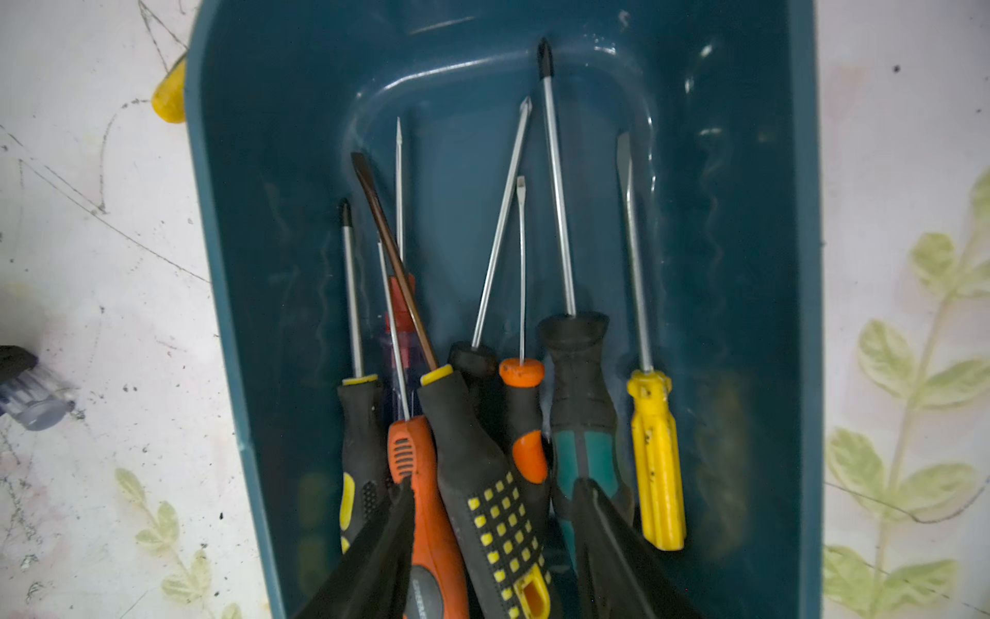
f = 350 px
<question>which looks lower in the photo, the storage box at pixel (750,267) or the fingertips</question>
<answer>the fingertips</answer>
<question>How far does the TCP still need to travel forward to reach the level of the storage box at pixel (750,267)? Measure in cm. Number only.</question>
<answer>3.6</answer>
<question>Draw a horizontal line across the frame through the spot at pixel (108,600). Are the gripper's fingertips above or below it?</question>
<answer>above</answer>
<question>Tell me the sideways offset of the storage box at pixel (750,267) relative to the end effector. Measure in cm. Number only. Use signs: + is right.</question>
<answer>7.7</answer>
